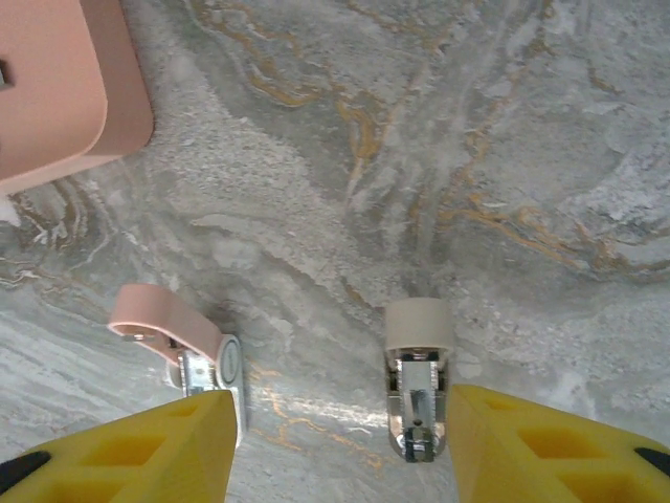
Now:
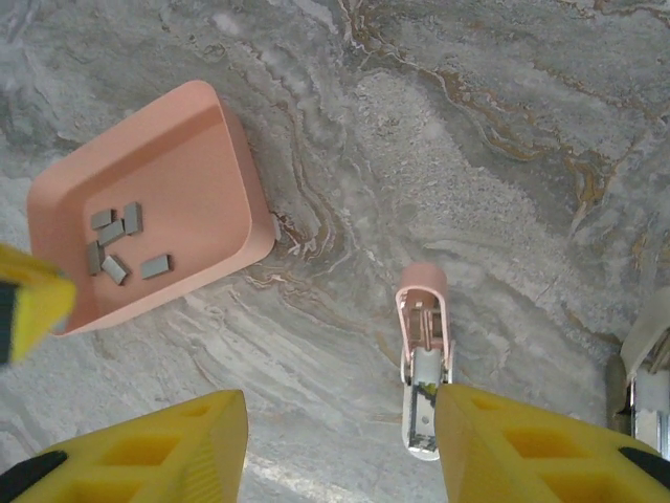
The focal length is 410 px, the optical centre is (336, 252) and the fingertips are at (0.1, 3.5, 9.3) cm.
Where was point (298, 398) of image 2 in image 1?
[84, 406]
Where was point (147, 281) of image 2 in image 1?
out of view
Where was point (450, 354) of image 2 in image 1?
[218, 358]
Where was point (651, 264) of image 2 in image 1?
[428, 228]
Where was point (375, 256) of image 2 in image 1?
[137, 239]
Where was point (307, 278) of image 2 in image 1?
[64, 271]
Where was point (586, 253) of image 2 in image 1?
[364, 220]
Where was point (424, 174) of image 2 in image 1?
[178, 130]
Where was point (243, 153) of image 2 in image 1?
out of view
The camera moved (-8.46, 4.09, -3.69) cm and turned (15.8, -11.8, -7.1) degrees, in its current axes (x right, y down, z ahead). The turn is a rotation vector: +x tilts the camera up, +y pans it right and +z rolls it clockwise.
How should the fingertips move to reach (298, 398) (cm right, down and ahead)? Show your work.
In image 1: (84, 406)
Lens distortion: small
Without the rotation = (84, 406) rotated by (-15.8, 11.8, 7.1) degrees = (140, 496)
Disparity in x = 140 - 298 = -158 px
Pixels from centre = 140 - 336 = -196 px
Depth = (focal length · move right - pixels from centre · move ahead) / disparity = (410 · (-8.46) - (-196) · (-3.69)) / (-158) = (-3468.6 - 723.24) / (-158) = -4191.84 / (-158) = 26.5 cm
Right of the camera = (x - centre x) · depth / focal length = (298 - 336) · 26.5 / 410 = -2.5 cm
Down from the camera = (y - centre y) · depth / focal length = (398 - 252) · 26.5 / 410 = 9.4 cm
Offset = (right, down, depth) - fingertips = (-2.5, 9.4, 26.5) - (0.1, 3.5, 9.3) = (-2.6, 5.9, 17.2) cm
Between the fingers? no
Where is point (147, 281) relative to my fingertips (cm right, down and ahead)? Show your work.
In image 1: out of view, so can't triangulate
Estimated depth ≈ 31.5 cm
Right of the camera = (x - centre x) · depth / focal length = (147 - 336) · 31.5 / 410 = -14.5 cm
Down from the camera = (y - centre y) · depth / focal length = (281 - 252) · 31.5 / 410 = 2.2 cm
Offset = (right, down, depth) - fingertips = (-14.5, 2.2, 31.5) - (0.1, 3.5, 9.3) = (-14.6, -1.3, 22.2) cm
Between the fingers? no
